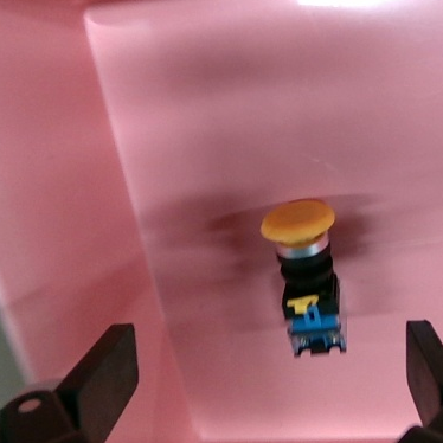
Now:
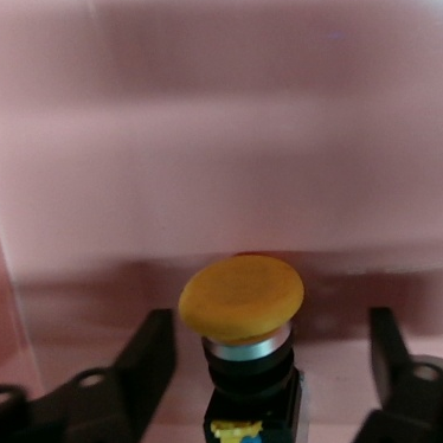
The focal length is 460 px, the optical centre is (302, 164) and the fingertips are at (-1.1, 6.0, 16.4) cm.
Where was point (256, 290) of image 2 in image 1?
[306, 215]
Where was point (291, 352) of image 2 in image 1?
[331, 257]
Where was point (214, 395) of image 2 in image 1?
[286, 286]
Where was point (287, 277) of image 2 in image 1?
[324, 207]
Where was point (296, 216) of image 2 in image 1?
[326, 172]
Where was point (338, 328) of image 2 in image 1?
[357, 247]
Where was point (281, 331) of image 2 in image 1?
[324, 238]
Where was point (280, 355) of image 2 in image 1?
[324, 255]
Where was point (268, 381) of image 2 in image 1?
[319, 271]
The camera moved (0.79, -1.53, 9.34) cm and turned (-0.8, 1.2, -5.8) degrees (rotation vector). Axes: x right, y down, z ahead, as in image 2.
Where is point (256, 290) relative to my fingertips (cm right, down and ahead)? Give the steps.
In image 1: (306, 215)
Lens distortion: small
With the camera's turn undone = (306, 215) rotated by (0.8, -1.2, 5.8) degrees = (292, 208)
Shift in y = 208 − 290 = -82 px
Pixels from centre = 208 − 164 = 44 px
Depth = (focal length × move down − pixels from centre × move ahead) ÷ shift = (460 × (-1.53) − 44 × 9.34) ÷ (-82) = (-703.8 − 410.96) ÷ (-82) = -1114.76 ÷ (-82) = 13.6 cm
Right of the camera = (x − centre x) × depth ÷ focal length = (256 − 302) × 13.6 ÷ 460 = -1.4 cm
Down from the camera = (y − centre y) × depth ÷ focal length = (290 − 164) × 13.6 ÷ 460 = 3.7 cm
Offset = (right, down, depth) − fingertips = (-1.4, 3.7, 13.6) − (-1.1, 6.0, 16.4) = (-0.3, -2.3, -2.8) cm
Between the fingers? no
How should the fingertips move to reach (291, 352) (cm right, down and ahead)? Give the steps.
In image 1: (331, 257)
Lens distortion: small
With the camera's turn undone = (331, 257) rotated by (0.8, -1.2, 5.8) degrees = (312, 252)
Shift in y = 252 − 352 = -100 px
Pixels from centre = 252 − 164 = 88 px
Depth = (focal length × move down − pixels from centre × move ahead) ÷ shift = (460 × (-1.53) − 88 × 9.34) ÷ (-100) = (-703.8 − 821.92) ÷ (-100) = -1525.72 ÷ (-100) = 15.3 cm
Right of the camera = (x − centre x) × depth ÷ focal length = (291 − 302) × 15.3 ÷ 460 = -0.4 cm
Down from the camera = (y − centre y) × depth ÷ focal length = (352 − 164) × 15.3 ÷ 460 = 6.3 cm
Offset = (right, down, depth) − fingertips = (-0.4, 6.3, 15.3) − (-1.1, 6.0, 16.4) = (0.7, 0.3, -1.1) cm
Between the fingers? yes
